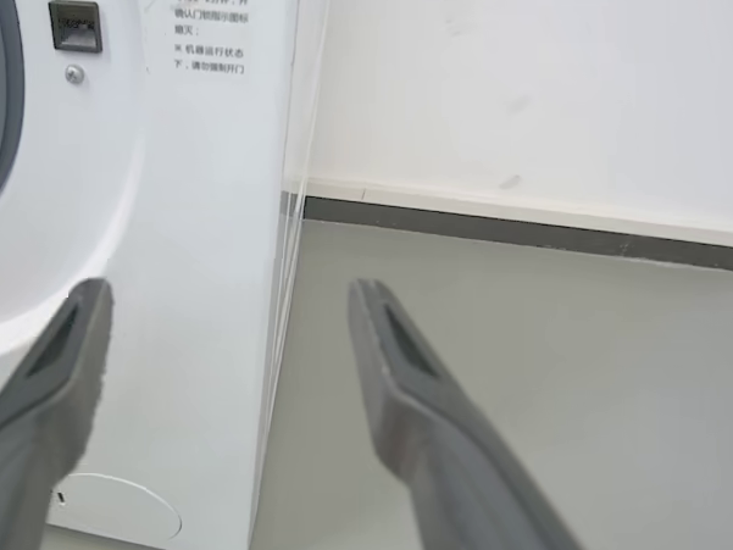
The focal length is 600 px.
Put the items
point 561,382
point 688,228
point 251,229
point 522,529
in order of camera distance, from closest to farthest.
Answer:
point 522,529
point 251,229
point 561,382
point 688,228

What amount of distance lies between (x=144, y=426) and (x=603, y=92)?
0.740m

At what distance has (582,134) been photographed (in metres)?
0.901

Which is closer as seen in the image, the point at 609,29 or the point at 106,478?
the point at 106,478

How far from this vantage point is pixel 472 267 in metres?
0.958

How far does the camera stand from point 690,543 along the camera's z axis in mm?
662

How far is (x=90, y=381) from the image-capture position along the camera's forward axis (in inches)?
3.38

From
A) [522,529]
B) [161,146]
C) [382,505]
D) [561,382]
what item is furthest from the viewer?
[561,382]

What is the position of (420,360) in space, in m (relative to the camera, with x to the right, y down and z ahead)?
(0.008, 0.013, 0.096)

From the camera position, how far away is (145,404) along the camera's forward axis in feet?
1.241

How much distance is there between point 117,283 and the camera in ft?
1.015

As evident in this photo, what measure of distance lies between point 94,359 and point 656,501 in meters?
0.725

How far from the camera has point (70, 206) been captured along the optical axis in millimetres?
302

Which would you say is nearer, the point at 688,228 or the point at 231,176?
the point at 231,176

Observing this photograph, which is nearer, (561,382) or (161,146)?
(161,146)

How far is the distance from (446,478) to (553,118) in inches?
34.52

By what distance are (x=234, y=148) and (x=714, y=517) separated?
26.02 inches

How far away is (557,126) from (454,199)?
169mm

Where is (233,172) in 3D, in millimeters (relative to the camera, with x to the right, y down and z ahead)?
(-61, -48, 269)

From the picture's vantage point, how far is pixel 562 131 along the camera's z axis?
89.9 cm

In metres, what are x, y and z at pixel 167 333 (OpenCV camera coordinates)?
(-0.115, 0.034, 0.335)

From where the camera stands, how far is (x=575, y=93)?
866 mm

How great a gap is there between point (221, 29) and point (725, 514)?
2.338ft
